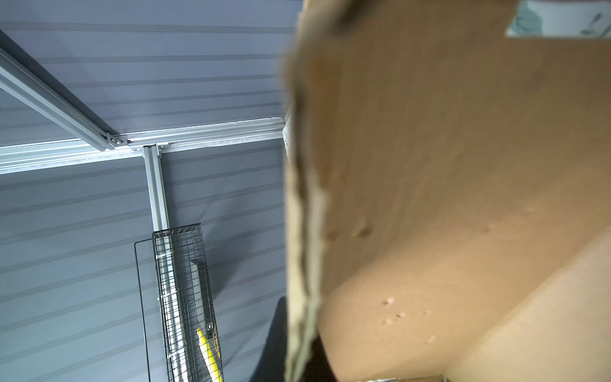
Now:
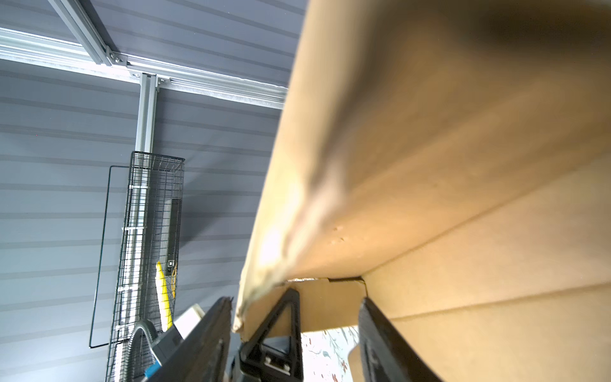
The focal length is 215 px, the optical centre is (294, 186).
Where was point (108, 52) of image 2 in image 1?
[108, 138]
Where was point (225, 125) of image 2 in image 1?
[229, 170]
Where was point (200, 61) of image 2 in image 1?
[193, 120]
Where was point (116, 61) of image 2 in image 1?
[118, 143]
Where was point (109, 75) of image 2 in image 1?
[114, 157]
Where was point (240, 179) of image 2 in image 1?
[255, 217]
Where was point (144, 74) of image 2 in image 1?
[145, 147]
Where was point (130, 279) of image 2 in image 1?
[175, 343]
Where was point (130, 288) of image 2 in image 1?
[177, 353]
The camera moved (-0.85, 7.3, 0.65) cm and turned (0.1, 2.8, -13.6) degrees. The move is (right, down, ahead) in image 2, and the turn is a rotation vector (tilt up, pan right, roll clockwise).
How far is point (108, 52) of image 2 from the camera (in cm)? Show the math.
In image 1: (108, 138)
Lens distortion: small, but non-square pixels can throw off triangulation
Depth: about 48.4 cm
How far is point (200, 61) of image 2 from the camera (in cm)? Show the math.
In image 1: (193, 120)
Lens distortion: small, but non-square pixels can throw off triangulation
Depth: about 54.1 cm
